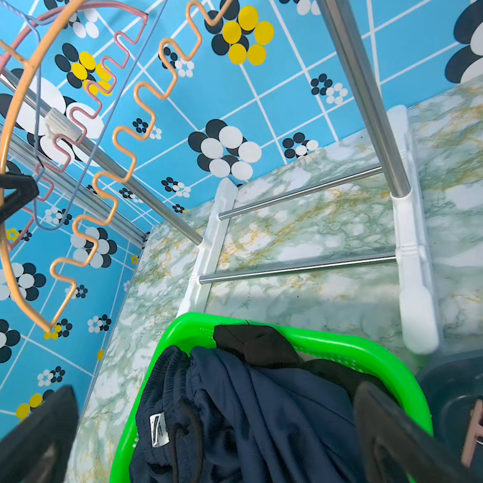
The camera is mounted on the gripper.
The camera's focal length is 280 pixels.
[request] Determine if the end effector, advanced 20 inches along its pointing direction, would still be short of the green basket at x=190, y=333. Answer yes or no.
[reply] No.
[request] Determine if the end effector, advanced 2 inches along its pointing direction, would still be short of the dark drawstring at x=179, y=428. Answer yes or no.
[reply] Yes.
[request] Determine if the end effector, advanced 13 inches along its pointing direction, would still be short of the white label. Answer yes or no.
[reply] No.
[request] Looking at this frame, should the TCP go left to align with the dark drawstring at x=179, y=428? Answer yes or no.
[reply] Yes.
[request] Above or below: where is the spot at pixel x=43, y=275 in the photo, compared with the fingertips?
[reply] In the photo, the spot at pixel x=43, y=275 is above the fingertips.
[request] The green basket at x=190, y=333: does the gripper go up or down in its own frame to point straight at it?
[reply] It's down in the gripper's frame.
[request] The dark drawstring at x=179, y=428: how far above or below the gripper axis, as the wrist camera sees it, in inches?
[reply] A correction of 9 inches down.
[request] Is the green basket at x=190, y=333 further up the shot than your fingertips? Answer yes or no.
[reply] Yes.
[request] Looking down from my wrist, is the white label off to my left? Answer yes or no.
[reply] Yes.
